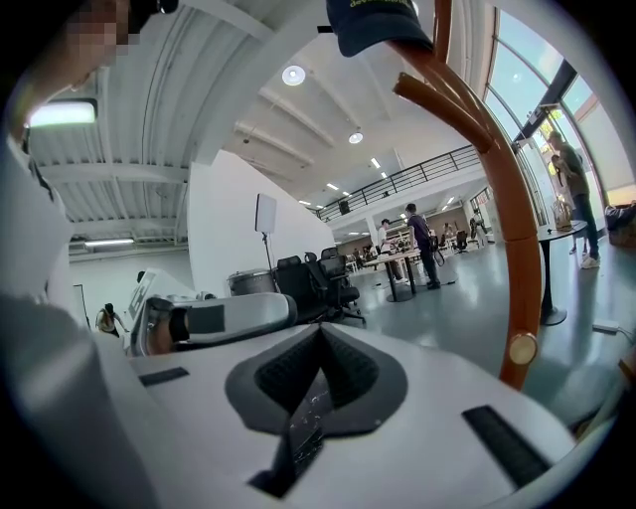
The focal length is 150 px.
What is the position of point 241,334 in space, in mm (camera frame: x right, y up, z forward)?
(-50, -55, 83)

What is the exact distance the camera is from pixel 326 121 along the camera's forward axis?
4.78 metres

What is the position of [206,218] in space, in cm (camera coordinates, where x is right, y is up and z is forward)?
(-125.4, 35.3, 142.3)

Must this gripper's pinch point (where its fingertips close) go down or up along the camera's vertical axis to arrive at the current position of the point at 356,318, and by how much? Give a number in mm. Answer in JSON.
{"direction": "down", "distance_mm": 982}

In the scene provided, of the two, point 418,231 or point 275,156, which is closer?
point 418,231

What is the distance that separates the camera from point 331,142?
5.69 meters

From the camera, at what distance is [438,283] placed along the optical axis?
2226 mm

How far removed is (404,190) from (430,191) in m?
0.98

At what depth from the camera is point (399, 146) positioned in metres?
5.04

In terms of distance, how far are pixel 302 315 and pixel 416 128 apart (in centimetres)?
739.5

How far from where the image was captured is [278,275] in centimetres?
205.1

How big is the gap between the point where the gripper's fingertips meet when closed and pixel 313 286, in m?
1.99

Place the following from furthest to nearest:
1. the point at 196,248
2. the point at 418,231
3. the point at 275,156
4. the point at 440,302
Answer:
the point at 275,156 → the point at 418,231 → the point at 440,302 → the point at 196,248

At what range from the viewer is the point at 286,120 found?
444.1 centimetres

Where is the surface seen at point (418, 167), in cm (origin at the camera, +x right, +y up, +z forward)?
(395.1, 324.9, 481.9)

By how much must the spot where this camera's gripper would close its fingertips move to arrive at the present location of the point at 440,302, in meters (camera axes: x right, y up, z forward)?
(1.777, -0.716, 1.645)

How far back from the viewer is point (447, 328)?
1.18 meters

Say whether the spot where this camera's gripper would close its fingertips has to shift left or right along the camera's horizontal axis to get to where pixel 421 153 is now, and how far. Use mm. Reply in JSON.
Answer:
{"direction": "right", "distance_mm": 4076}

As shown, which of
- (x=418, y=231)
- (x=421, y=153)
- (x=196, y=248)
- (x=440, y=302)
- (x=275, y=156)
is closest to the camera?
(x=196, y=248)

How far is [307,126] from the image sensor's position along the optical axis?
487.8 centimetres

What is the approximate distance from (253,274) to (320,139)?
6384mm

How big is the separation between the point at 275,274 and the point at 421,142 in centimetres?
699.8

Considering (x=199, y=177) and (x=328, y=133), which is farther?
(x=328, y=133)

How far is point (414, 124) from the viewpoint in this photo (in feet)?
13.96

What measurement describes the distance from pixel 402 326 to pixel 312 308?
1.12m

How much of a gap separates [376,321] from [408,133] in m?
6.91
